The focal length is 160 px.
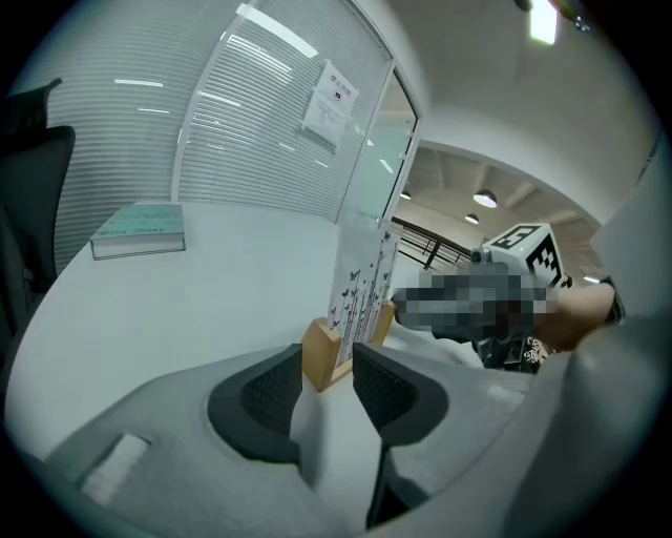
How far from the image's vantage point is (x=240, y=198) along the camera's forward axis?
2.182 feet

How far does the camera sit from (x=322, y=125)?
2.463 feet

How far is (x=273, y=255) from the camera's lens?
32.1 cm

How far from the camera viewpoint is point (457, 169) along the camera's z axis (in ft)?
10.419

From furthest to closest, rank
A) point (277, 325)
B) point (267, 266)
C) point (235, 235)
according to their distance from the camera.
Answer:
point (235, 235) > point (267, 266) > point (277, 325)

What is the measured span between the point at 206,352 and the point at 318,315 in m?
0.136

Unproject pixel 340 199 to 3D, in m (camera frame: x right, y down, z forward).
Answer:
(0.050, -0.541, 1.203)

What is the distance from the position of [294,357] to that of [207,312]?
126mm

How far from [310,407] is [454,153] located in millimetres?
2616

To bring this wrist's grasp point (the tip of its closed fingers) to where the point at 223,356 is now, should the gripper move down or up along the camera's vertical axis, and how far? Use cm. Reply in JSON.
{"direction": "down", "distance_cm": 2.7}

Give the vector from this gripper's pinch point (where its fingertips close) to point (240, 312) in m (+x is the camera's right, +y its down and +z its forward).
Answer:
(-0.117, 0.000, 0.055)

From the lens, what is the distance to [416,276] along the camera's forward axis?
0.524 m

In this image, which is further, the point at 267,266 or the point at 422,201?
the point at 422,201

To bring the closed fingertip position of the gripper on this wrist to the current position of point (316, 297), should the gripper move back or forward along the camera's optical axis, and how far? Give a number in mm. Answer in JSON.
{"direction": "forward", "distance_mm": 132}

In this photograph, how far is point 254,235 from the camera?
1.255 feet

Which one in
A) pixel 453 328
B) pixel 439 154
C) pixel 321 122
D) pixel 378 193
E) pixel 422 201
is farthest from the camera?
pixel 422 201

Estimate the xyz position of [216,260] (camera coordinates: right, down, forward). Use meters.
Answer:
(-0.200, -0.012, 0.234)

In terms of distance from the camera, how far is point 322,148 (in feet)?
2.805

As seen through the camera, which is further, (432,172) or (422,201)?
(422,201)

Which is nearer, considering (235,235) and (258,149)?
(235,235)

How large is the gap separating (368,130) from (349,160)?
1.082ft

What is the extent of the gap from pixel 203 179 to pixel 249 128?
1.000 feet

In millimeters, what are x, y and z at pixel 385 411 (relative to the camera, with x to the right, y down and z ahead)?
(28, 80, 67)

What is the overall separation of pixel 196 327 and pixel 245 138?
31.69 inches

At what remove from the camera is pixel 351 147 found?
3.293 feet

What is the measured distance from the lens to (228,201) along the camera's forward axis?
2.055 ft

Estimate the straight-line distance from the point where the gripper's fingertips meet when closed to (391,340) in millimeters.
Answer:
132
